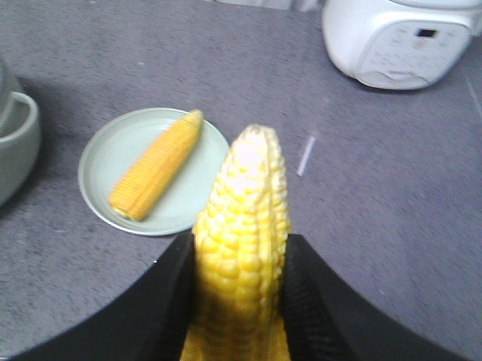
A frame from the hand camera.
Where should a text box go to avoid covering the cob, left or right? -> right
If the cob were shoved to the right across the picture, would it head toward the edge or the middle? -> the middle
